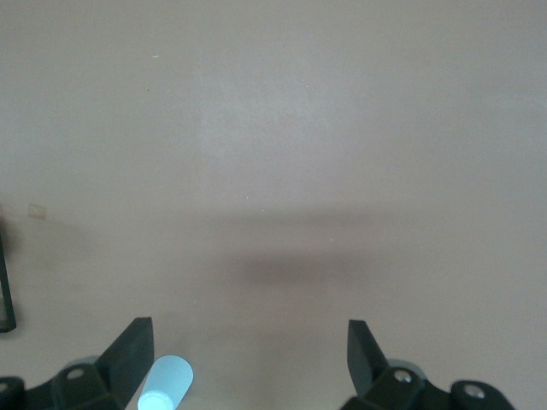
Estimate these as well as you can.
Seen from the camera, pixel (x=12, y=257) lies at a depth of 56.2cm.
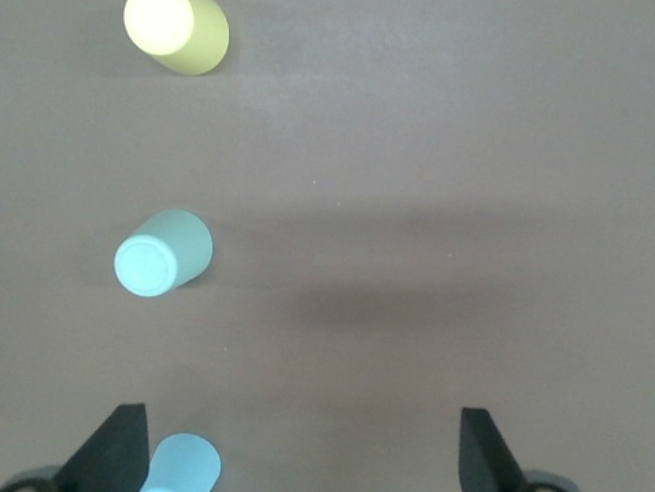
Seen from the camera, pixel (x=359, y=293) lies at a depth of 54.9cm.
